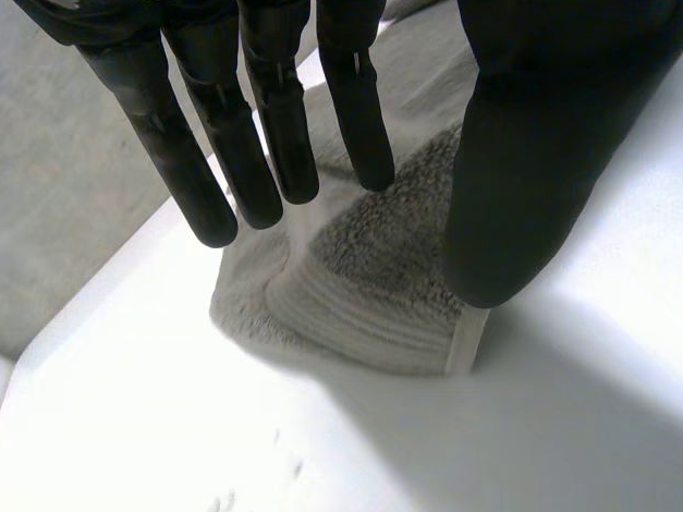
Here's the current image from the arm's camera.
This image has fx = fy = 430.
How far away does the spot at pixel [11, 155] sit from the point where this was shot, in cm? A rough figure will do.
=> In camera coordinates, the spot at pixel [11, 155] has a depth of 57 centimeters.
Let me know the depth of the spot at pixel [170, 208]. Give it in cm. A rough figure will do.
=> In camera coordinates, the spot at pixel [170, 208] has a depth of 63 centimeters.
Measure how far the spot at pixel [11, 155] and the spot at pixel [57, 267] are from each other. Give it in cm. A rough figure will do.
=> The direct distance between the spot at pixel [11, 155] and the spot at pixel [57, 267] works out to 17 centimeters.
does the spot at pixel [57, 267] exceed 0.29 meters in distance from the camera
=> Yes.
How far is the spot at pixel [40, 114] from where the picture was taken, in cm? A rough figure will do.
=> Looking through the camera, the spot at pixel [40, 114] is about 57 centimeters away.
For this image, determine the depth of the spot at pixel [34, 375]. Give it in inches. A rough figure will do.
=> Looking through the camera, the spot at pixel [34, 375] is about 21 inches away.
